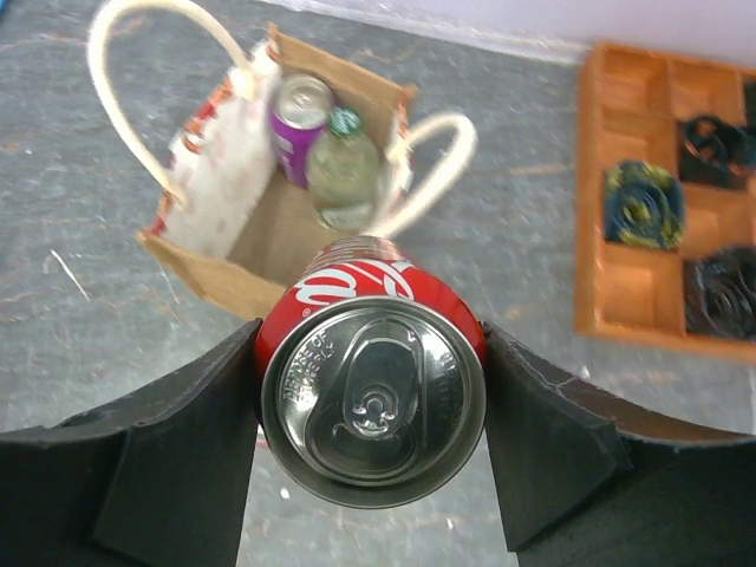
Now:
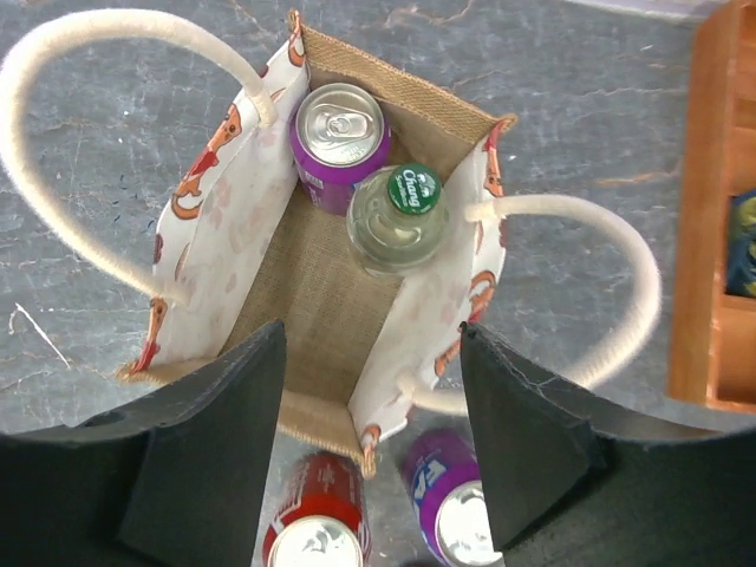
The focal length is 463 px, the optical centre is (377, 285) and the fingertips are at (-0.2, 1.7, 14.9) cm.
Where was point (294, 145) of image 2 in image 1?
[272, 121]
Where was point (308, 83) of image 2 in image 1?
[283, 76]
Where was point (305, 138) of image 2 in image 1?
[280, 114]
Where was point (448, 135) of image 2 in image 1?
[377, 108]
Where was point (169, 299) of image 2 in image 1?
[176, 197]
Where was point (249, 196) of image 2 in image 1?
[238, 159]
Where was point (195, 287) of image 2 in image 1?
[194, 209]
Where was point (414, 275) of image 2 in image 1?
[362, 226]
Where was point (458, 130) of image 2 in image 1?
[382, 102]
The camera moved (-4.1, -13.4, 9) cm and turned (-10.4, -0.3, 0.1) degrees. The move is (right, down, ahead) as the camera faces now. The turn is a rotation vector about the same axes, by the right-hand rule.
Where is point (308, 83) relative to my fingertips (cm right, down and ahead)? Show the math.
In image 1: (283, 76)
Lens distortion: small
Without the rotation = (283, 76) rotated by (10.4, 0.3, -0.1) degrees = (275, -35)
Shift in y = -35 − 83 = -118 px
Pixels from centre = -35 − 285 = -320 px
Depth = (focal length × move down − pixels from centre × move ahead) ÷ shift = (463 × (-13.4) − (-320) × 9) ÷ (-118) = (-6204.2 − (-2880)) ÷ (-118) = -3324.2 ÷ (-118) = 28.2 cm
Right of the camera = (x − centre x) × depth ÷ focal length = (308 − 377) × 28.2 ÷ 463 = -4.2 cm
Down from the camera = (y − centre y) × depth ÷ focal length = (83 − 285) × 28.2 ÷ 463 = -12.3 cm
Offset = (right, down, depth) − fingertips = (-4.2, -12.3, 28.2) − (-0.2, 1.7, 14.9) = (-4.0, -14.0, 13.3) cm
If I closed now, would that point be between the fingertips? no
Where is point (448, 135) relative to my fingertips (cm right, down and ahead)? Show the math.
In image 1: (377, 108)
Lens distortion: small
Without the rotation = (377, 108) rotated by (10.4, 0.3, -0.1) degrees = (379, 3)
Shift in y = 3 − 135 = -132 px
Pixels from centre = 3 − 285 = -282 px
Depth = (focal length × move down − pixels from centre × move ahead) ÷ shift = (463 × (-13.4) − (-282) × 9) ÷ (-132) = (-6204.2 − (-2538)) ÷ (-132) = -3666.2 ÷ (-132) = 27.8 cm
Right of the camera = (x − centre x) × depth ÷ focal length = (448 − 377) × 27.8 ÷ 463 = 4.3 cm
Down from the camera = (y − centre y) × depth ÷ focal length = (135 − 285) × 27.8 ÷ 463 = -9.0 cm
Offset = (right, down, depth) − fingertips = (4.3, -9.0, 27.8) − (-0.2, 1.7, 14.9) = (4.5, -10.7, 12.9) cm
If I closed now, would that point be between the fingertips? no
